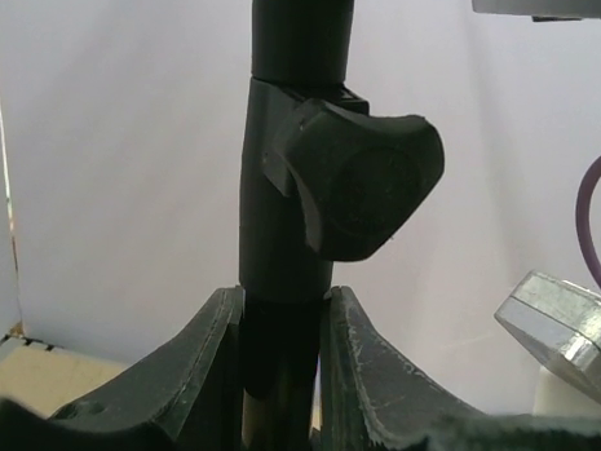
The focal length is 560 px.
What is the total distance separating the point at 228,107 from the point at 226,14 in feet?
0.29

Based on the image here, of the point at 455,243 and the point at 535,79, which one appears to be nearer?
the point at 535,79

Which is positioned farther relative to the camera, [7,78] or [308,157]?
[7,78]

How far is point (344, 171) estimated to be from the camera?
93 millimetres

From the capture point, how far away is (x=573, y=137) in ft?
1.59

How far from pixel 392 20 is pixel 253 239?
1.370ft

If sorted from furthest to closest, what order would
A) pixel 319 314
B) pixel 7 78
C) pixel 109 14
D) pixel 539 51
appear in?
pixel 7 78, pixel 109 14, pixel 539 51, pixel 319 314

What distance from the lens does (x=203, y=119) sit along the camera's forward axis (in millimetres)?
560

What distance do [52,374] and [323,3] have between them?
0.64 metres

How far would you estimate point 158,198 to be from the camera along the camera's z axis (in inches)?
23.97

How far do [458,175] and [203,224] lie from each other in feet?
0.90

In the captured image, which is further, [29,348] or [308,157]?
[29,348]

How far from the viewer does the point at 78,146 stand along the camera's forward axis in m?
0.61

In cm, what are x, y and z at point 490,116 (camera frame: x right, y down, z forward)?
(17.2, -9.8, 49.4)

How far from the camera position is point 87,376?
0.64m

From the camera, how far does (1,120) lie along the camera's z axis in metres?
0.62

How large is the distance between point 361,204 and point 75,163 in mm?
586

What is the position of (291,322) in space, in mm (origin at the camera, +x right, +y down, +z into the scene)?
(-2, 21, 121)

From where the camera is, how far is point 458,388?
0.61 meters

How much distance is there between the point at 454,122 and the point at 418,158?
0.43 m

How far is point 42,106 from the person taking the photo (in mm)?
599

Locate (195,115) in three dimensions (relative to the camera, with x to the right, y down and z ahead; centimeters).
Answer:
(-10.5, -11.1, 56.1)

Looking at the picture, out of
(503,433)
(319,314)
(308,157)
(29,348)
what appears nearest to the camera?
(503,433)
